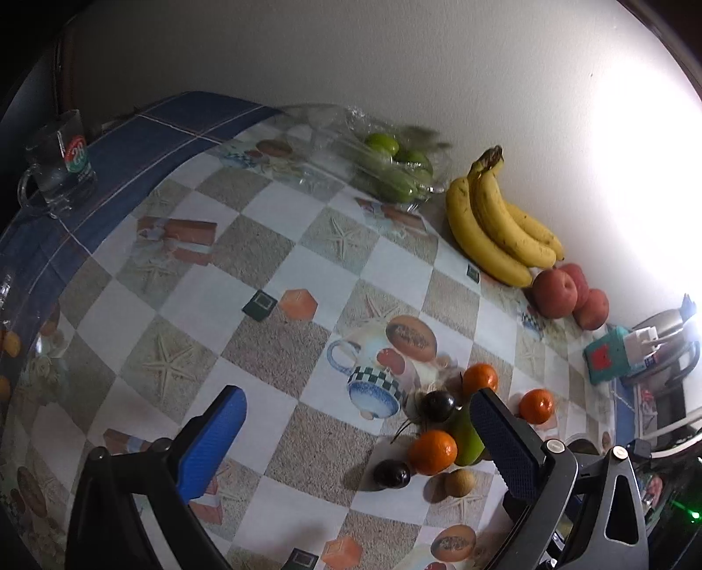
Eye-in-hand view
Depth estimate for the spot at pixel (242, 254), please.
(1) 22.2 cm (2) 85.1 cm (3) 43.4 cm
1
Compare the spot at pixel (359, 455) with the spot at pixel (400, 196): which one is closer to the camera?
(1) the spot at pixel (400, 196) (2) the spot at pixel (359, 455)
2
Along the camera's viewing axis, how much farther is the spot at pixel (258, 203) than the spot at pixel (162, 324)?
(1) 3.3 cm (2) 5.0 cm (3) 7.7 cm (4) 2.1 cm
3
At what distance from the camera does the spot at pixel (183, 119) appear?
(1) 29.2 cm (2) 7.9 cm (3) 15.2 cm (4) 55.9 cm
1
Can you tell how far the spot at pixel (545, 160) is from the camera?
(1) 126.8 cm (2) 61.0 cm (3) 14.1 cm (4) 29.4 cm
4
How far apart are the spot at pixel (400, 196) and the spot at pixel (359, 455) in real space, point to point?
(1) 14.0 cm (2) 28.1 cm
2
distance from the spot at pixel (183, 119) to the spot at pixel (242, 254)?
(1) 16.1 cm (2) 67.0 cm (3) 32.8 cm (4) 7.9 cm
3
Estimate how far the spot at pixel (258, 203) lies from the spot at pixel (545, 160) in the physical scene.
(1) 41.6 cm (2) 23.4 cm
1
